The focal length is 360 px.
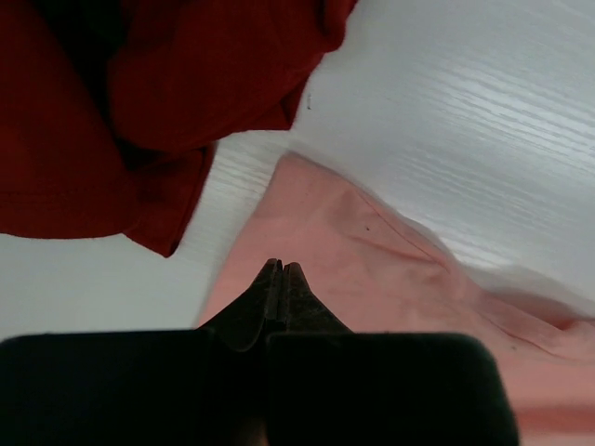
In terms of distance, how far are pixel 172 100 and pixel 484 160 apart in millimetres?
132

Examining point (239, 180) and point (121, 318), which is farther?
point (121, 318)

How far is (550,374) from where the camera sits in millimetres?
207

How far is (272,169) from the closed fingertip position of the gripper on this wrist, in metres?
0.05

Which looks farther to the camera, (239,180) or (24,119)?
(239,180)

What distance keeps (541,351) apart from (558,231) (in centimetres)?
5.7

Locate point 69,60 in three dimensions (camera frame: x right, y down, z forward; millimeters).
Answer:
(-71, -51, 110)

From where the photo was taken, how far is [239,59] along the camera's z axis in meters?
0.11

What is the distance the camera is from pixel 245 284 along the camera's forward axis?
0.20m

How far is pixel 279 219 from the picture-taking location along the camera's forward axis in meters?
0.18

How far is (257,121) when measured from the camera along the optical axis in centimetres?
15.0

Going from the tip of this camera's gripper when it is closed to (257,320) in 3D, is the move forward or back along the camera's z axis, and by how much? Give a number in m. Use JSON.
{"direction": "back", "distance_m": 0.063}

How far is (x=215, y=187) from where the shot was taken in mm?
180

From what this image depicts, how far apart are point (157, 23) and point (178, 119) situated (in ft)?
0.10

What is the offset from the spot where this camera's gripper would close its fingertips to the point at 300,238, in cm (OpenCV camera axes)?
(0.6, -1.1, 3.6)

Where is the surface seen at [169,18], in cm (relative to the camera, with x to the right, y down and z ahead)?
(-4.2, -6.8, 11.7)

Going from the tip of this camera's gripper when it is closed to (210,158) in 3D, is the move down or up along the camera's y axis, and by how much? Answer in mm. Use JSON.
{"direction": "up", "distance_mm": 49}

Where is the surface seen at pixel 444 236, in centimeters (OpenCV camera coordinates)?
(7.1, 0.4, 17.9)

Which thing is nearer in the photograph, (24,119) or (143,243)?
(24,119)

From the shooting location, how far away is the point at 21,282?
0.22 metres

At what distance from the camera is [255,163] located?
0.565 ft

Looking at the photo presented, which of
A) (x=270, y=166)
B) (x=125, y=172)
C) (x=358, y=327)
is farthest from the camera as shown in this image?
(x=358, y=327)

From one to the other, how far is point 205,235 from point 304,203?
57 mm

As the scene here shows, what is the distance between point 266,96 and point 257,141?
0.124 ft

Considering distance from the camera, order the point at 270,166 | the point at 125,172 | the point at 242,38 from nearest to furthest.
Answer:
the point at 242,38
the point at 125,172
the point at 270,166

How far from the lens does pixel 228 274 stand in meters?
0.20

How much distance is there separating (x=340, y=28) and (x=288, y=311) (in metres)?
0.09
